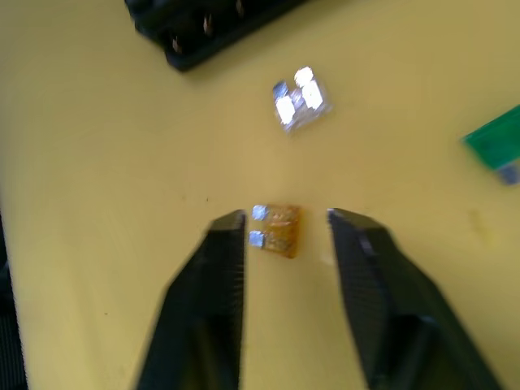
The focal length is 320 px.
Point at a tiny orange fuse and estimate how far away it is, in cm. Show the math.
Pixel: (280, 230)
Edge pixels: (271, 251), (277, 205)
Size in pixels = sqrt((277 - 271)**2 + (251 - 205)**2) = 46 px
True size ~ 1.6 cm
Distance = focal length * true size / size in pixels = 320 * 1.6 / 46 = 11.1 cm
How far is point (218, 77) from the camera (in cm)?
13.3
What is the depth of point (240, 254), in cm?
8.3
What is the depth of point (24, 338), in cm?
17.9
